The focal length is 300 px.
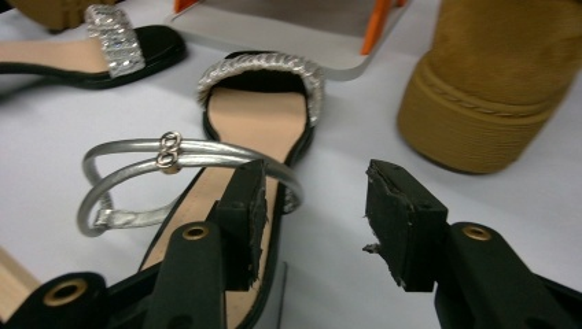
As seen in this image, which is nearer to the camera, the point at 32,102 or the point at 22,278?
the point at 22,278

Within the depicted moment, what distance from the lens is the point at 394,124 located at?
22.7 cm

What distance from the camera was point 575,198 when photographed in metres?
0.179

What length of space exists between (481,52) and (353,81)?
0.119m

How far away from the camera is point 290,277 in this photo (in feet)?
0.522

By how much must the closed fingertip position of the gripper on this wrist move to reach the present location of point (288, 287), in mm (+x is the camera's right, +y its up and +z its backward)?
(-10, -58, -43)

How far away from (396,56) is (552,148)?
146mm

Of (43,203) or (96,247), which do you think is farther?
(43,203)

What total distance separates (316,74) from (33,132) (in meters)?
0.239

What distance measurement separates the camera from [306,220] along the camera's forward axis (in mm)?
180

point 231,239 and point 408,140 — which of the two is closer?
point 231,239

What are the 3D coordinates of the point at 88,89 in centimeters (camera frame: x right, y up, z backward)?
(-19.2, 7.1, -28.2)

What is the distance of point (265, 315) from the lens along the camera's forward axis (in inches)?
5.79

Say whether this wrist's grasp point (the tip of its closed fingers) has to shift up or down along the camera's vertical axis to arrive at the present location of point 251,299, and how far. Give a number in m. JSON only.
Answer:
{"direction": "down", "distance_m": 0.036}

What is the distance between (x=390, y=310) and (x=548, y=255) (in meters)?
0.092

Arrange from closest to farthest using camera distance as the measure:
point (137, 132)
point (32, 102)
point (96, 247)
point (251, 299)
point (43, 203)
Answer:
point (251, 299)
point (96, 247)
point (43, 203)
point (137, 132)
point (32, 102)

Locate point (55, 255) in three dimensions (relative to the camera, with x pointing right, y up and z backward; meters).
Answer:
(-0.139, -0.054, -0.175)

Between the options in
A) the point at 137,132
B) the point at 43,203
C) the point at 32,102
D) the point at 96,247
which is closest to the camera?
the point at 96,247

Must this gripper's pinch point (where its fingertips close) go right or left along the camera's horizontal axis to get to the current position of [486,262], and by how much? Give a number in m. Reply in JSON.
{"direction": "right", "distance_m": 0.030}

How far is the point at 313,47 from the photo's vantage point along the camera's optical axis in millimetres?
288

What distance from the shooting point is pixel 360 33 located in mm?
299

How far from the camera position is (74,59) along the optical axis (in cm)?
28.5

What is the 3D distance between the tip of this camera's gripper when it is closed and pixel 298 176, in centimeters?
8.9

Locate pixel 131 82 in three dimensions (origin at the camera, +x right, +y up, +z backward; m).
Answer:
(-0.153, 0.078, -0.285)

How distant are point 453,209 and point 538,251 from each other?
45mm

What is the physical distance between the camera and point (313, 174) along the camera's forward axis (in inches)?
7.93

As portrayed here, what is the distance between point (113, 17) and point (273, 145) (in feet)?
0.708
